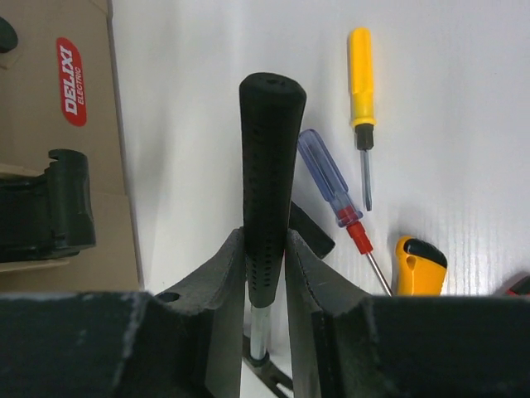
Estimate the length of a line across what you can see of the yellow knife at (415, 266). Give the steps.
Real size ≈ 3.3 cm
Edges: (395, 265), (446, 269)
Apparent size = √((446 - 395)² + (269 - 265)²) = 51 px
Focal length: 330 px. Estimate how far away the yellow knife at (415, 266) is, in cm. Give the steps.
Distance from the camera = focal length · real size / apparent size = 330 · 3.3 / 51 = 21.4 cm
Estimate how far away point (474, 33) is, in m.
0.238
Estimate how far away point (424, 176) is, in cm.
24.1
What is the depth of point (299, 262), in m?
0.102
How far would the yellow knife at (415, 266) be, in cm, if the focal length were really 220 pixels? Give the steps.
Distance from the camera = focal length · real size / apparent size = 220 · 3.3 / 51 = 14.2 cm
